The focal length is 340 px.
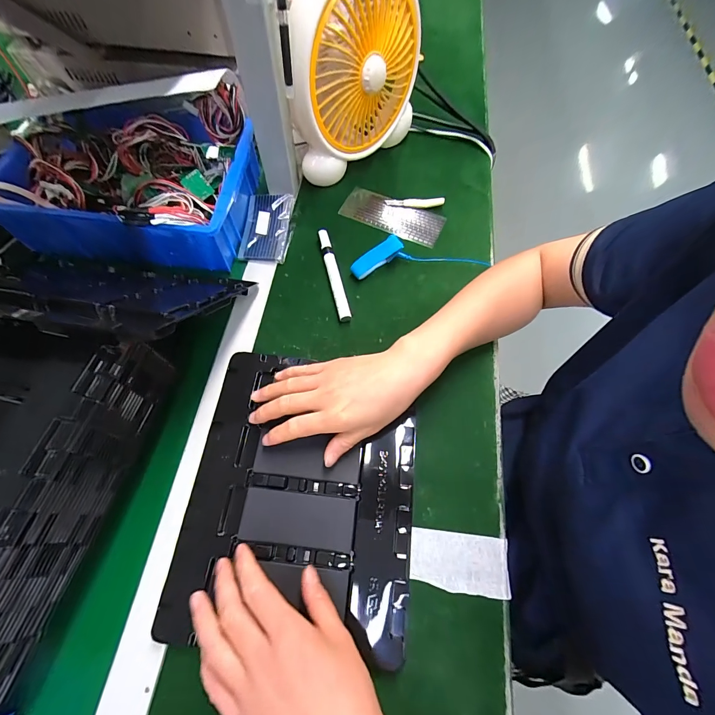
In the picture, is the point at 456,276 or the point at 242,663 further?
the point at 456,276

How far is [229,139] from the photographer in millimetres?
444

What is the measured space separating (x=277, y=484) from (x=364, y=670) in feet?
0.535

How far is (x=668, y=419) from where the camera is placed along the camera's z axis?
20.6 centimetres

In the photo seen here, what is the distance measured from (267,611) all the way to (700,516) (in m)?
0.279

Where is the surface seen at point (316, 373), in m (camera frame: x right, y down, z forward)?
(-0.043, 0.017, 0.353)

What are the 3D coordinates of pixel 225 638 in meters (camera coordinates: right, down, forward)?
(-0.097, 0.207, 0.249)

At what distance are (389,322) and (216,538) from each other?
302 millimetres

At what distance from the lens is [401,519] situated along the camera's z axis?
33.8 centimetres

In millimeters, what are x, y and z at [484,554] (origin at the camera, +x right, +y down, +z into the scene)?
(123, 191, 328)

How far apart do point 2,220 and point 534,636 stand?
75.2 centimetres

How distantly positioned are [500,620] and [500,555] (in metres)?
0.052

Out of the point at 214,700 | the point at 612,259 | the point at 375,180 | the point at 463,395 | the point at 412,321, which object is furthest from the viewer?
the point at 375,180

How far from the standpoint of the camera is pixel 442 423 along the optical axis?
378 millimetres

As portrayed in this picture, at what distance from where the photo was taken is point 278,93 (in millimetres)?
382

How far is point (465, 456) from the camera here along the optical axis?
14.52 inches

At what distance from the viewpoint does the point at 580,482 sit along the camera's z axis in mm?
266

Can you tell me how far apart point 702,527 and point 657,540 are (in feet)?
0.090

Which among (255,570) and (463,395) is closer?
(255,570)

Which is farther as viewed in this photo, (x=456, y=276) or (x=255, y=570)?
(x=456, y=276)

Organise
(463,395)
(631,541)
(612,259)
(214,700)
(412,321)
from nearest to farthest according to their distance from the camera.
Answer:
1. (631,541)
2. (214,700)
3. (612,259)
4. (463,395)
5. (412,321)

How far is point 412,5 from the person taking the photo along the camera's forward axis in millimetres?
425

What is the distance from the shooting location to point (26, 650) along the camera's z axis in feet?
0.812
